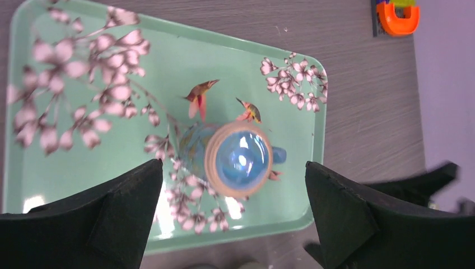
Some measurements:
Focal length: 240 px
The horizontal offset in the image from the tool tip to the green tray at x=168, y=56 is 9.2 centimeters left.
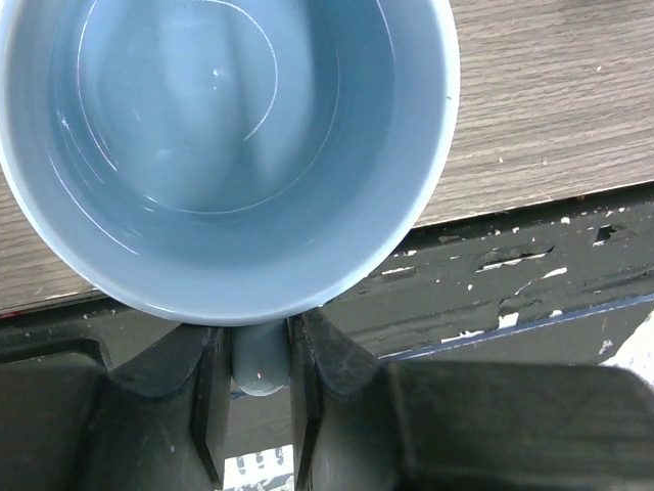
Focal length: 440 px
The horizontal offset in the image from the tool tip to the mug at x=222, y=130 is 1.3 centimeters left.
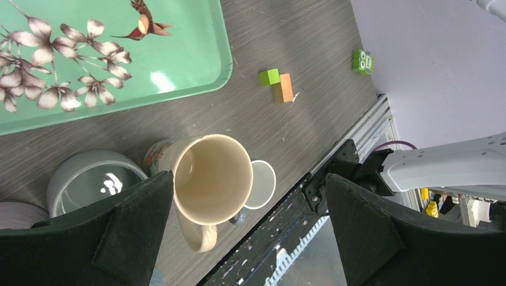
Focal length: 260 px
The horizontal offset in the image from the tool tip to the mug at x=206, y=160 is 5.9 centimeters left.
